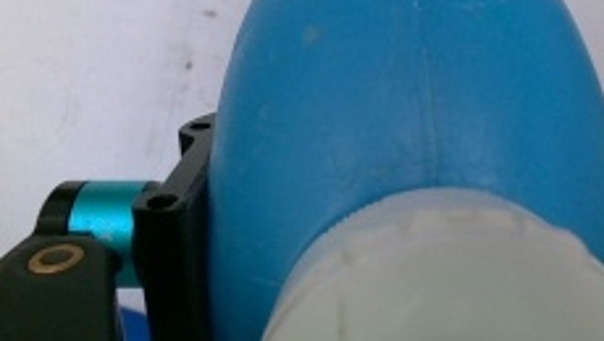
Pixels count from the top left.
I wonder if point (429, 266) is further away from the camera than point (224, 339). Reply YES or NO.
NO.
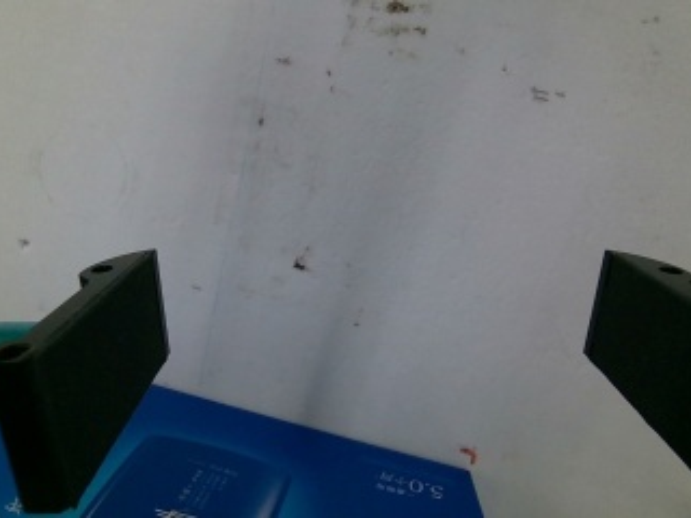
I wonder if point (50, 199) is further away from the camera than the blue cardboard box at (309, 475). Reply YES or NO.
YES.
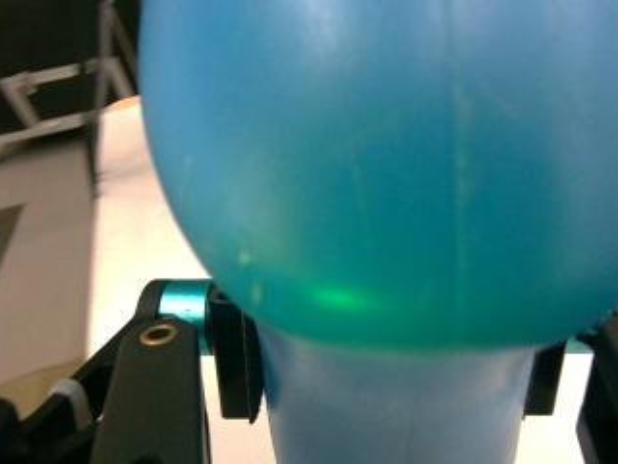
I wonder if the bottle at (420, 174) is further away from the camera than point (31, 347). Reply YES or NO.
NO.
